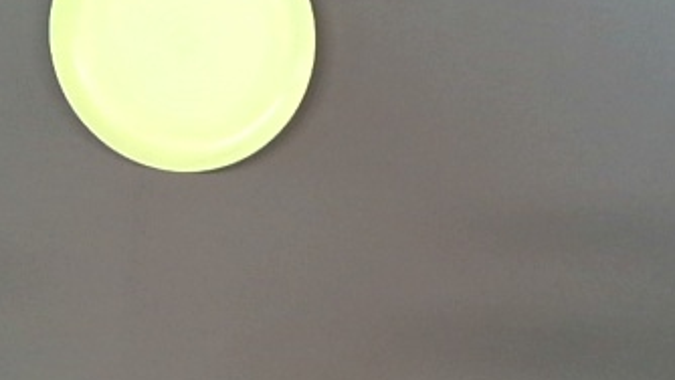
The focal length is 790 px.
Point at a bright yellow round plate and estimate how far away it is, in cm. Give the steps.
Pixel: (182, 19)
Edge pixels: (51, 35), (314, 35)
Size in the image = 314 − 51 = 263 px
True size ≈ 18.4 cm
Depth = focal length × true size ÷ size in the image = 790 × 18.4 ÷ 263 = 55.3 cm
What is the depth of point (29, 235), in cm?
60.4
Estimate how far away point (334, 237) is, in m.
0.599
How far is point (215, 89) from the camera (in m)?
0.565
